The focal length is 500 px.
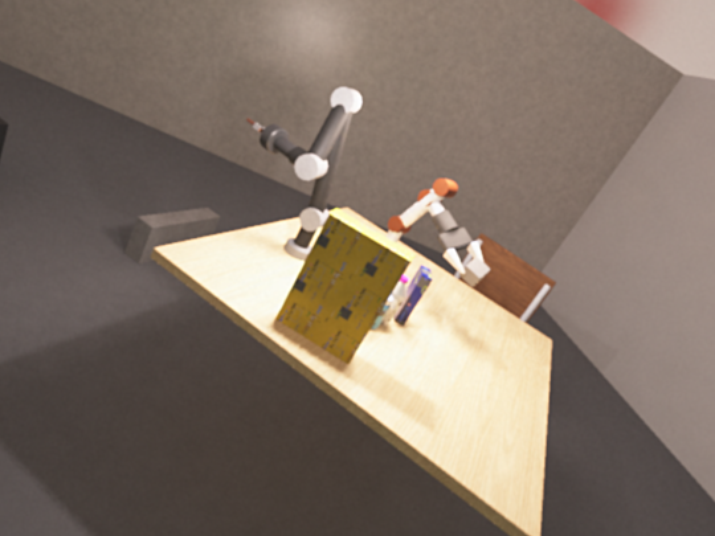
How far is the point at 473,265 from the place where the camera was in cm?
158.7

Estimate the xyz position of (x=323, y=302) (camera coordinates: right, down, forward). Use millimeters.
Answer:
(-78, 79, 1164)

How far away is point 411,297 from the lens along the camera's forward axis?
1483 mm

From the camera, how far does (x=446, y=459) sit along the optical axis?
1069mm

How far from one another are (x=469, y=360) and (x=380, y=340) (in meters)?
0.33

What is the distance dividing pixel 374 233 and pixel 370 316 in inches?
7.45

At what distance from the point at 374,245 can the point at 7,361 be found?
4.251ft

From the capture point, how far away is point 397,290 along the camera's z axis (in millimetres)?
1423

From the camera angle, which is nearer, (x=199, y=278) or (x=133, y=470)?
(x=199, y=278)

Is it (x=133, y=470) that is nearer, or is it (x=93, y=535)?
(x=93, y=535)

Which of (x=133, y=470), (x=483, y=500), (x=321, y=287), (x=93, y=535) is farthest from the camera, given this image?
(x=133, y=470)

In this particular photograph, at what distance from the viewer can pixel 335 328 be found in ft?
3.85

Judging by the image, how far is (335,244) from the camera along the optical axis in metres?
1.12

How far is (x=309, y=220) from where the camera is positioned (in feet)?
4.97

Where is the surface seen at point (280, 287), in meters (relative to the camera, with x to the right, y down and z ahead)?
(-0.209, 0.053, 1.351)

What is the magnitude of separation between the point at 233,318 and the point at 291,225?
2.230 ft

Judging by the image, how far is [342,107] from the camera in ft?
4.58
